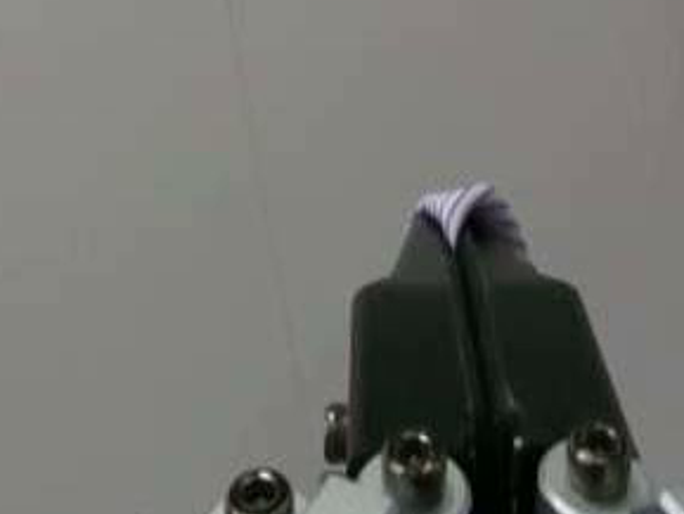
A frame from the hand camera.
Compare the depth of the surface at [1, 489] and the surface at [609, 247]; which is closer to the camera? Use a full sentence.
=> The nearer to the camera, of the surface at [1, 489] and the surface at [609, 247], is the surface at [1, 489].
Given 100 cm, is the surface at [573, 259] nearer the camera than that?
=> yes
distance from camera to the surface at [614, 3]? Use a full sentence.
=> The range from the camera to the surface at [614, 3] is 82.3 cm.
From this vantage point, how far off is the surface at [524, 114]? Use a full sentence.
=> The distance between the lens and the surface at [524, 114] is 79.3 cm.
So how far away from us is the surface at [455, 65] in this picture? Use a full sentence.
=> The distance between the lens and the surface at [455, 65] is 78.4 cm.
